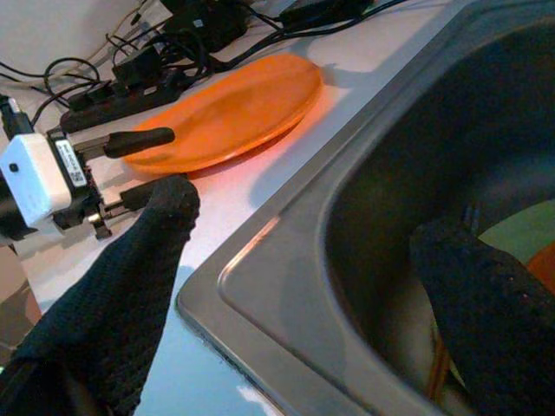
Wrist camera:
Operator: Please tell me the depth of pixel x=509, y=388 as seen from the camera.
A) 12.9 cm B) 51.6 cm C) 6.4 cm D) 25.8 cm
Robot: C
Operator: Depth of pixel x=466, y=350 from the viewer?
A) 3.5 cm B) 7.5 cm C) 1.7 cm
Robot: B
Operator: Please compute the straight-line distance between pixel x=535, y=47 and pixel x=236, y=237.
A) 30.8 cm B) 15.8 cm
Robot: A
Operator: Say the depth of pixel x=535, y=47.
A) 144.6 cm B) 66.3 cm C) 13.9 cm D) 30.4 cm
Robot: D
Operator: distance from camera to pixel x=337, y=168?
A) 48.3 cm B) 25.5 cm
Robot: B
Operator: distance from camera to pixel x=149, y=293?
A) 13.6 cm B) 7.1 cm C) 3.7 cm D) 25.8 cm
Robot: B
